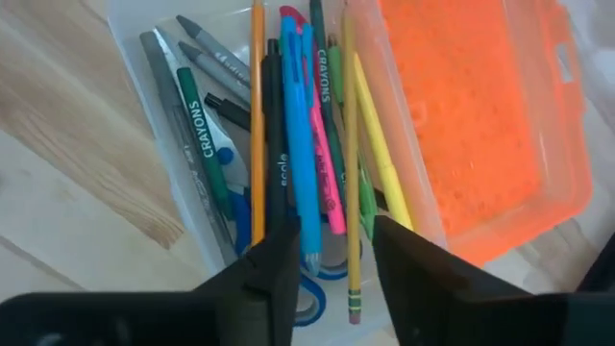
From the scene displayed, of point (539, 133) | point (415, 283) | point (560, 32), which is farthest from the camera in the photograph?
point (539, 133)

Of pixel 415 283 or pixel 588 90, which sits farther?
pixel 588 90

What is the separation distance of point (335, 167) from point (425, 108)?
0.289 feet

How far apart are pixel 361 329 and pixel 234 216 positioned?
12.6cm

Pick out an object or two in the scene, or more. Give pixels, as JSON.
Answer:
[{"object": "clear supply box", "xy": [183, 208]}]

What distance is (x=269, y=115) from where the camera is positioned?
0.585 ft

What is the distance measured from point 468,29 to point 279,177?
0.179 meters

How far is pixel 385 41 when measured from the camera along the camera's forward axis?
6.76 inches

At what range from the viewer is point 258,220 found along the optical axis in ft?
0.588

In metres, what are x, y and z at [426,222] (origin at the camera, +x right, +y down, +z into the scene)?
(0.072, 0.029, 0.190)

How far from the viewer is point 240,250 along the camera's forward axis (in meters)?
0.184

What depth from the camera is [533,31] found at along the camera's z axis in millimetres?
230

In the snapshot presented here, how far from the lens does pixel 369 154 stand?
0.654 feet

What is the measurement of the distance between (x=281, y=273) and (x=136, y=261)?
0.503 feet

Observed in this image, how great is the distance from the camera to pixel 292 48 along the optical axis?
0.562 feet

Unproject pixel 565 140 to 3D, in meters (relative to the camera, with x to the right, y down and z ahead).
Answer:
(0.197, -0.026, 0.237)

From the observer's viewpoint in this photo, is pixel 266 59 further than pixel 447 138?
No

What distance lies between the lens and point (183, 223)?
188 mm
